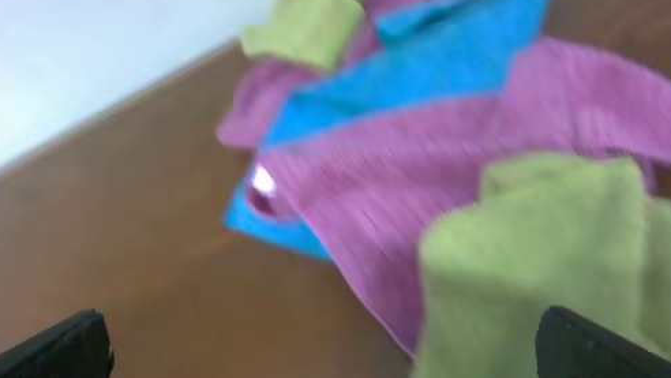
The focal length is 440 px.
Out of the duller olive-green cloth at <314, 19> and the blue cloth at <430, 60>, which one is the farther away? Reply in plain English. The duller olive-green cloth sits farther back.
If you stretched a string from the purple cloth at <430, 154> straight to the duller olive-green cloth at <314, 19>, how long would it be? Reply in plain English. It's about 230 millimeters.
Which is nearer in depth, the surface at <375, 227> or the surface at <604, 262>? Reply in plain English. The surface at <604, 262>, I think.
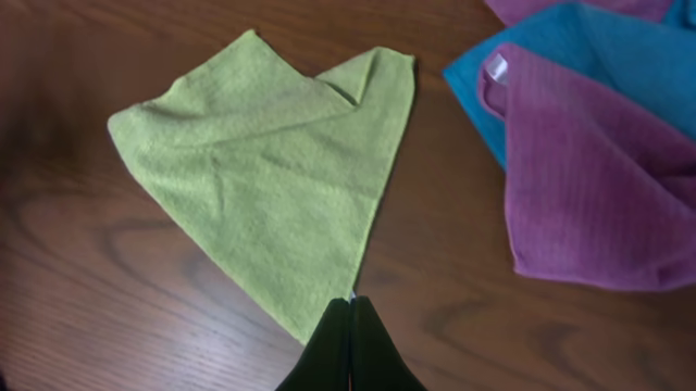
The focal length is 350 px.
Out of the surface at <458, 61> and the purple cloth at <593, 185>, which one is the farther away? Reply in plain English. The surface at <458, 61> sits farther back.
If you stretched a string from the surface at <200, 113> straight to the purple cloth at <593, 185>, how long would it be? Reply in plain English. It's about 368 millimeters.
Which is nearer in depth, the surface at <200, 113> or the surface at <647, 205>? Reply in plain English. The surface at <647, 205>, I think.
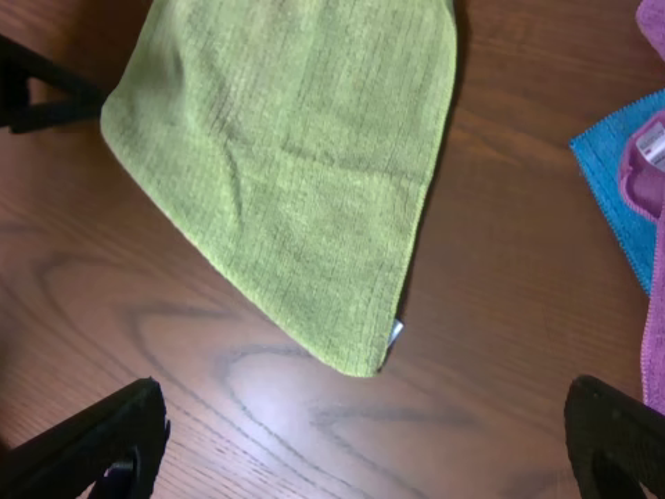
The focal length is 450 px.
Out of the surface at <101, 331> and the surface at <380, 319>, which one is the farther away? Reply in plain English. The surface at <101, 331> sits farther back.
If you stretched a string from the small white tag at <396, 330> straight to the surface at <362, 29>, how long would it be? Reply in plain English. It's about 241 millimeters.
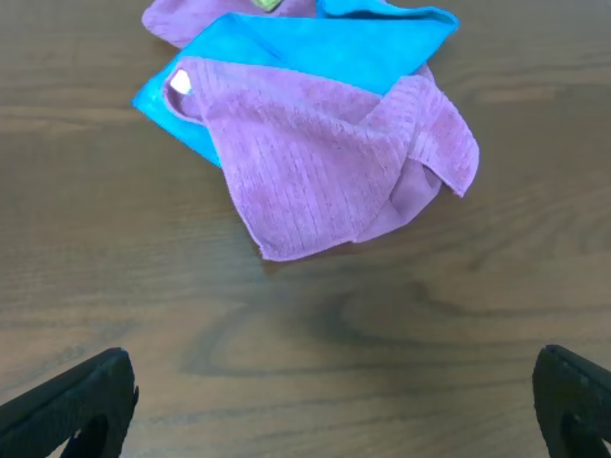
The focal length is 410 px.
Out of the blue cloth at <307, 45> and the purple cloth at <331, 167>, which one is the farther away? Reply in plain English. The blue cloth sits farther back.
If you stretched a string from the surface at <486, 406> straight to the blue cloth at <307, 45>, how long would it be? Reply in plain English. It's about 337 millimeters.
